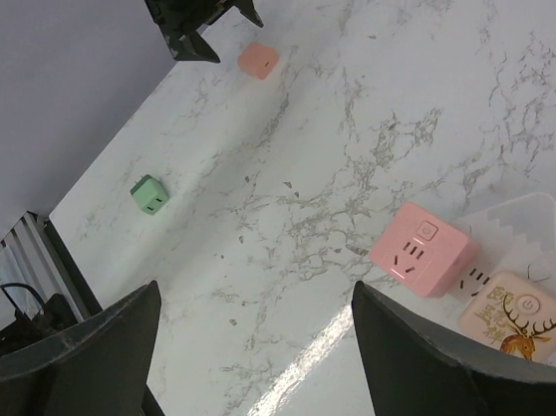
Tell me if the white tray at column 526, row 213 is on the left or right side of the fingertips as seen in the image.
Answer: right
Tell me: right or left, which direction moves the gripper toward the pink socket block at column 420, row 250?
Answer: right
I need the pink socket block at column 420, row 250 at the deer-printed block at column 511, row 316. Do I move it left or right in the picture?
Answer: right
